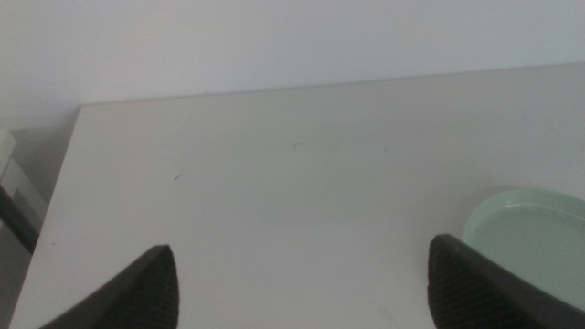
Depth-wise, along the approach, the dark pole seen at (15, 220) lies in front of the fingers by 26.4 cm.
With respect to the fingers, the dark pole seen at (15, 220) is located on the left.
